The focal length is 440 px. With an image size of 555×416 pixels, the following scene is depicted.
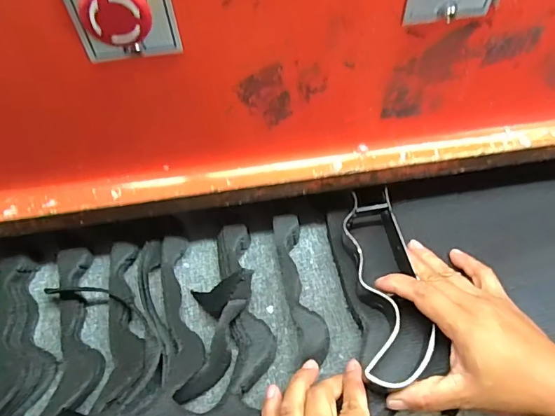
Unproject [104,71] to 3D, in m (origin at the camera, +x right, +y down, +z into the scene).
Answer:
(-0.118, -0.092, 0.298)

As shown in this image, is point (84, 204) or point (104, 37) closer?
point (104, 37)

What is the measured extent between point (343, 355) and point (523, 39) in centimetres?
29.4

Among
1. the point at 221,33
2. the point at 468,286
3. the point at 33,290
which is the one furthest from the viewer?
the point at 33,290

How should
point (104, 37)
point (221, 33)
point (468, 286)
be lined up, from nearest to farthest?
point (104, 37)
point (221, 33)
point (468, 286)

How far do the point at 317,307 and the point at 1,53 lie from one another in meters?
0.320

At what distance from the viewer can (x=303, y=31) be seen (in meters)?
0.298

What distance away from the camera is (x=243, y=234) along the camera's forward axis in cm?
43.8

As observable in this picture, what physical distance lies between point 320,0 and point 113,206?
9.32 inches

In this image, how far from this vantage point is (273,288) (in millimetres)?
428

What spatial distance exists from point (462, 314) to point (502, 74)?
0.637 feet

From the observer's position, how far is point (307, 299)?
16.52 inches

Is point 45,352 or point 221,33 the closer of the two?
point 221,33

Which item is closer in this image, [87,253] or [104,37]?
[104,37]

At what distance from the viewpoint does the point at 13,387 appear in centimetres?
35.6

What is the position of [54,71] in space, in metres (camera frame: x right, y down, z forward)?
(-0.152, -0.093, 0.299)

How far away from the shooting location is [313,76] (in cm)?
32.8

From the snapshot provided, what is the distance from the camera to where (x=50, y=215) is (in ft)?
1.227

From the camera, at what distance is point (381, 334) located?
1.221 feet

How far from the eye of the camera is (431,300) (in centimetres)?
33.7

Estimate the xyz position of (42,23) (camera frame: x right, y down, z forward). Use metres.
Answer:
(-0.142, -0.112, 0.266)

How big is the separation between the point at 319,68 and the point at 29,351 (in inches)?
13.38

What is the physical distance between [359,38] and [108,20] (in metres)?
0.166
